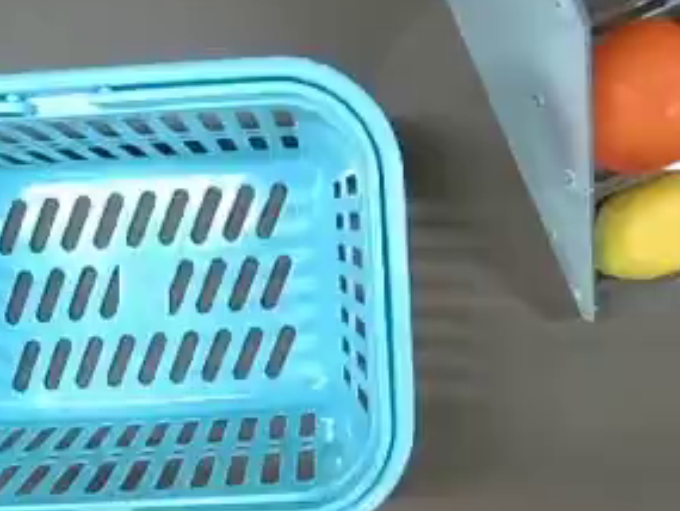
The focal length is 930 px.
> how much behind the point at (323, 132) is the point at (91, 53)
(Unit: cm) Tell me briefly.
Estimated 10.7 centimetres.
> How far into the scene is the point at (387, 390), counting from the camera in cm? Tell me briefly.
44.9 centimetres, roughly.
> 90 centimetres — is the point at (664, 495) closer than that to the camera? Reply YES or NO.
YES
> I need to know which of the point at (504, 452) and the point at (48, 89) is farther from the camera. Answer in a sentence.
The point at (504, 452) is deeper.
> i need the depth for the point at (657, 278)
(Unit: cm) Tell me briefly.
Close to 59.1 centimetres.
